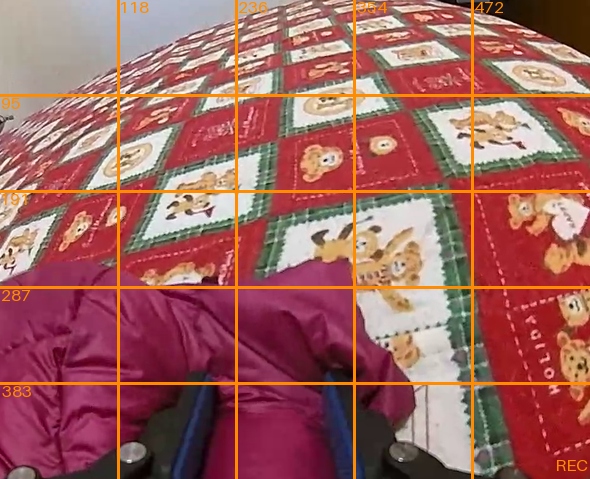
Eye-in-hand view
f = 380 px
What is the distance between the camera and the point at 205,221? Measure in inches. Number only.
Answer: 8.2
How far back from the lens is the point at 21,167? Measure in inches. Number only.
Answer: 19.7
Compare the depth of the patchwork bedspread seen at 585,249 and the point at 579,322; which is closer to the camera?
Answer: point at 579,322
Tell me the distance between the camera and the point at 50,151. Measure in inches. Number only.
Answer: 18.9
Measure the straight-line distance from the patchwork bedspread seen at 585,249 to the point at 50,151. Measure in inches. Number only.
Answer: 24.5
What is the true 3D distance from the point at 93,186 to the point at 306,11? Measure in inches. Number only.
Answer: 26.9
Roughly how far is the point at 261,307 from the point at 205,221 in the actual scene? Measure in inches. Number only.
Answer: 4.1
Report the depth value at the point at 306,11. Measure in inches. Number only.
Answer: 29.5
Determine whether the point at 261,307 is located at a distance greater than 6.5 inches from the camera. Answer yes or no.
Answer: no
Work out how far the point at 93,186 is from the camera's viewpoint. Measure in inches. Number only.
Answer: 11.9
